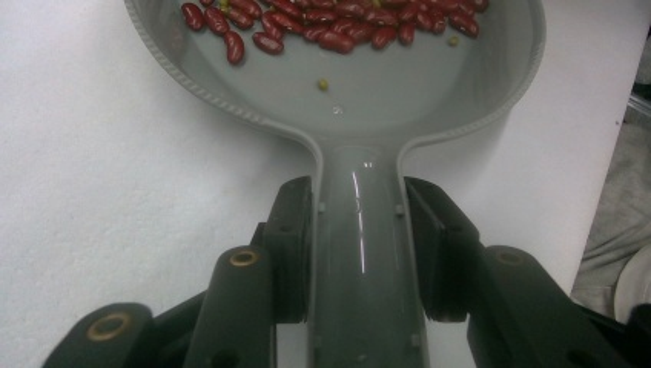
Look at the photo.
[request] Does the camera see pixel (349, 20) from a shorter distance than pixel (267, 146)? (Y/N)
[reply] N
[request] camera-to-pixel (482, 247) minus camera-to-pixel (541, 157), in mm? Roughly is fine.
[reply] -84
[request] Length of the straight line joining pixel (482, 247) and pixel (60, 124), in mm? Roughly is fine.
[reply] 152
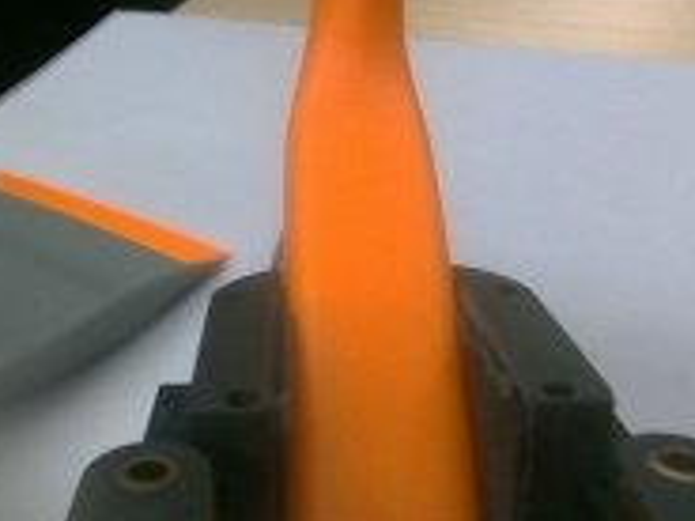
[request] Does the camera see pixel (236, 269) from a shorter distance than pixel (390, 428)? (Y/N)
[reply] N
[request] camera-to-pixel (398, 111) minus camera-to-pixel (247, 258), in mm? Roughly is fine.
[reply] -207
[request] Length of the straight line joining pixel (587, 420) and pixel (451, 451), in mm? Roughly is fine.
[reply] 16
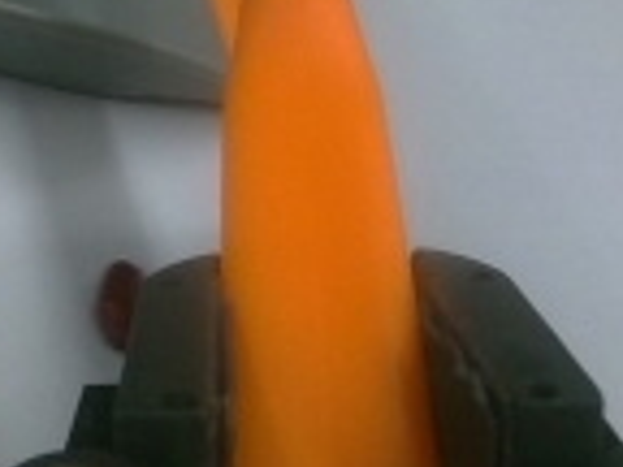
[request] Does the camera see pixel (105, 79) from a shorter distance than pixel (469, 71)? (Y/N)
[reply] Y
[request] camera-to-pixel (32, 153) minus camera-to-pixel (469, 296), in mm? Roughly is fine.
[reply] 88
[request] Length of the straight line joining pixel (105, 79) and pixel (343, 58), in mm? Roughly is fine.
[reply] 106
